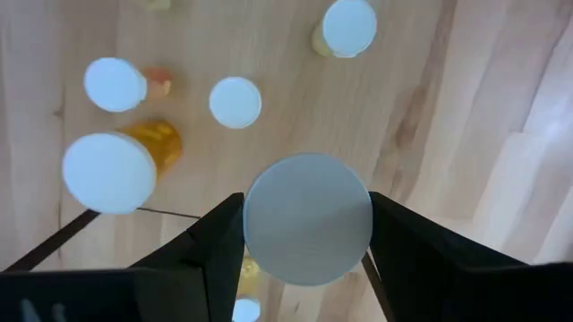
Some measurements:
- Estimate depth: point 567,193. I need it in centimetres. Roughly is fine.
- It's 29cm away.
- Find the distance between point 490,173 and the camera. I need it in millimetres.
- Point 490,173 sits about 278mm away.
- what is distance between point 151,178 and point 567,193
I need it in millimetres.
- Estimated: 378mm.
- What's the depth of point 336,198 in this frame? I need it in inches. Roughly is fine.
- The camera is 4in from point 336,198.
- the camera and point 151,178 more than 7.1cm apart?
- yes
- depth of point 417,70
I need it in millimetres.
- The depth is 248mm.
